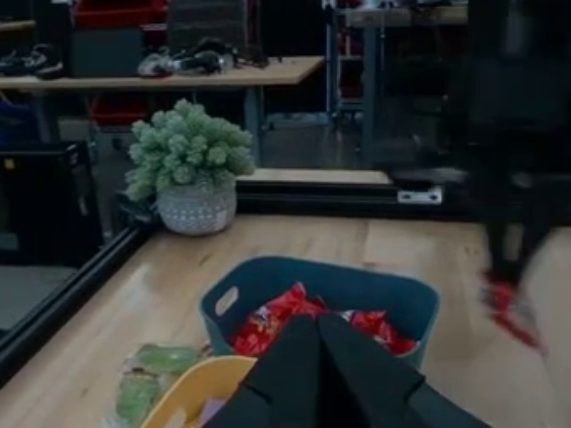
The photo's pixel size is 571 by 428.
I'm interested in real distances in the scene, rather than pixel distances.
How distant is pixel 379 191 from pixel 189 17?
2.487 meters

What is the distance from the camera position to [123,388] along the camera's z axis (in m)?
0.369

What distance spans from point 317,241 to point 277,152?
108.46 inches

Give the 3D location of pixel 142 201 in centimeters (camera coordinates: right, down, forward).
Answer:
(-16.6, -1.4, 62.4)

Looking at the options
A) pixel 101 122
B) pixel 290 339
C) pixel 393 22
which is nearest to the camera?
pixel 290 339

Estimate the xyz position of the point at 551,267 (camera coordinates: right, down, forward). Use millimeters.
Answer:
(257, 52, 538)

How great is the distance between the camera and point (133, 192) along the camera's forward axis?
0.608 meters

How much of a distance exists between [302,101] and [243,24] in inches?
33.59

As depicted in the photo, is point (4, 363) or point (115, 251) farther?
point (115, 251)

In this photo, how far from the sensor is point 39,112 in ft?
9.240

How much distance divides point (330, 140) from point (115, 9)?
1529 millimetres

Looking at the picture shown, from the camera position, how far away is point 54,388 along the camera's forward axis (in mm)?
384

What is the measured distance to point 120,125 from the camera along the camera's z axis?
3.323 m

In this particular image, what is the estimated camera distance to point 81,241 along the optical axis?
2.341 m

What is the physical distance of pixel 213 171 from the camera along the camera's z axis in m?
0.585

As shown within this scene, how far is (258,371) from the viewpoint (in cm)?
7.8

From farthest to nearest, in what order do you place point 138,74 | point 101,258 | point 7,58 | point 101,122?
point 101,122, point 7,58, point 138,74, point 101,258

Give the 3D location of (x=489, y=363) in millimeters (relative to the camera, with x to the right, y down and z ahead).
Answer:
(148, 109, 400)

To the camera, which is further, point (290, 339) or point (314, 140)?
point (314, 140)

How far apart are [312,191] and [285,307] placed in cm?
33.2

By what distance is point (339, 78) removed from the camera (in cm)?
348.1

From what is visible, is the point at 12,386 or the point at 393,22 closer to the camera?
the point at 12,386

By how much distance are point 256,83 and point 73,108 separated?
70.54 inches
